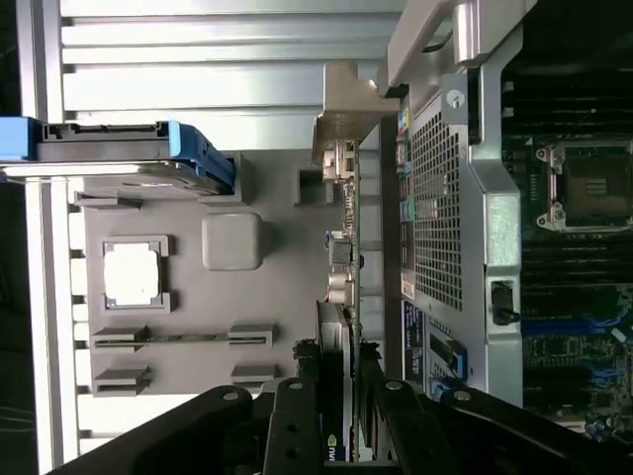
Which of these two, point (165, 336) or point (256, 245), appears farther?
point (165, 336)

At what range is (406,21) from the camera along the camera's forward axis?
9.08 inches

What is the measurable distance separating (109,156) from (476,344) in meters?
0.193

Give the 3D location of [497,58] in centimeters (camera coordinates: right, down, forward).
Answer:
(8.8, -8.8, 18.5)

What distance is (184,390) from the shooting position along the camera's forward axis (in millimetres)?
330

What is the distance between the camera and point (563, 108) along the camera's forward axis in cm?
31.9

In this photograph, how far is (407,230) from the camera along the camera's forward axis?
30.2 cm

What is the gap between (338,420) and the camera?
0.132 metres

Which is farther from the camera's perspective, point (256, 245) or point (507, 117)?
point (507, 117)

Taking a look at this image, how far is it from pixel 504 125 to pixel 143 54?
12.22 inches

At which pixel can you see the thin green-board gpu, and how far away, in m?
(348,247), 0.147 m

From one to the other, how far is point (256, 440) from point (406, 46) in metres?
0.229

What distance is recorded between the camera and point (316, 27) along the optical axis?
13.03 inches

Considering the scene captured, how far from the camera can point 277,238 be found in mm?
331

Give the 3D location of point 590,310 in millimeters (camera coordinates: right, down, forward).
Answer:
(232, 57, 324)

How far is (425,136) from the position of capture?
0.252m

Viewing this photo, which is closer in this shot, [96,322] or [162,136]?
[162,136]

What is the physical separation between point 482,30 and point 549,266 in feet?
0.735
